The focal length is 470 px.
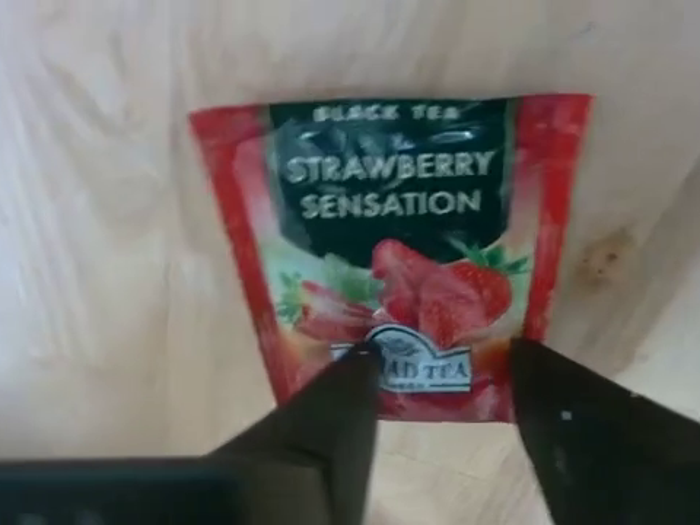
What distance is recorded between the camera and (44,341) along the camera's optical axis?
0.410ft

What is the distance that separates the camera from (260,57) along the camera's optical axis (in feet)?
0.238

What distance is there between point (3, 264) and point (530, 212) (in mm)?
114

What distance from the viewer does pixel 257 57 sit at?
0.072 metres

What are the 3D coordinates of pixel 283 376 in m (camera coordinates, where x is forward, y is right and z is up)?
(0.105, -0.014, -0.025)

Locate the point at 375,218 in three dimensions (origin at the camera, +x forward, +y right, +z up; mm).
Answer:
(88, 5, 8)

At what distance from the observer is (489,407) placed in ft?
0.339

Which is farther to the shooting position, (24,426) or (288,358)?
(24,426)

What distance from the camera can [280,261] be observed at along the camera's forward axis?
9.6 centimetres

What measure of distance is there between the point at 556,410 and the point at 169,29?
0.284 ft

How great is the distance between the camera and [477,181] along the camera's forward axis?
0.081 m

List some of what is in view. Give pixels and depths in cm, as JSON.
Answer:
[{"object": "strawberry packet", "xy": [395, 239], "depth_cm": 8.9}]

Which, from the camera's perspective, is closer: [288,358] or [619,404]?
[619,404]

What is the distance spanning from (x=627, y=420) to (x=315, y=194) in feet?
0.203

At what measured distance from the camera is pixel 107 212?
0.098m

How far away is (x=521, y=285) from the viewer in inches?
3.49

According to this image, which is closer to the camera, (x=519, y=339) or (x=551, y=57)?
(x=551, y=57)

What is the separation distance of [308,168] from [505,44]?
0.125 ft
